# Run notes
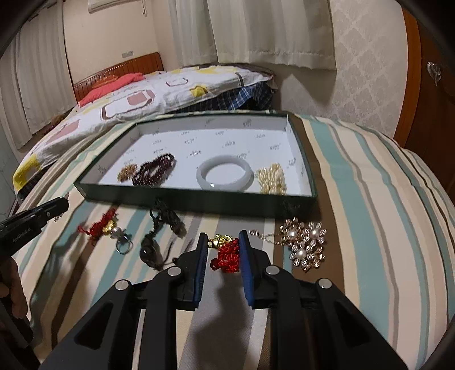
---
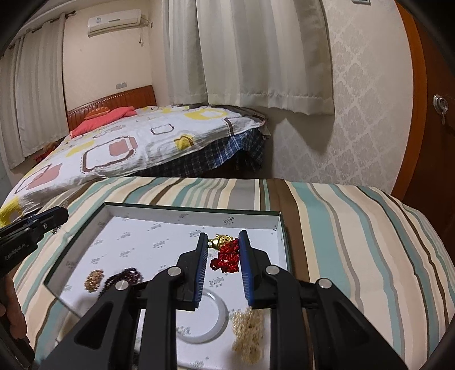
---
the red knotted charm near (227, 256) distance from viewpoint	11.7cm
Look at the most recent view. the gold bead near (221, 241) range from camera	12.5cm
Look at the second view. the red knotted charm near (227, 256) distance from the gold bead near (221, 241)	1.3cm
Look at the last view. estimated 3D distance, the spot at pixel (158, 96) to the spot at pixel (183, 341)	273.9cm
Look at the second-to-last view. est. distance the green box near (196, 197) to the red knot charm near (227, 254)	6.9cm
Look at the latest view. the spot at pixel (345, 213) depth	26.2cm
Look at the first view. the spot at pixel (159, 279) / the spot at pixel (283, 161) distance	22.1cm
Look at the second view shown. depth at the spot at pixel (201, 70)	102.4cm
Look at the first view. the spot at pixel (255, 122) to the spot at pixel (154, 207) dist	23.6cm
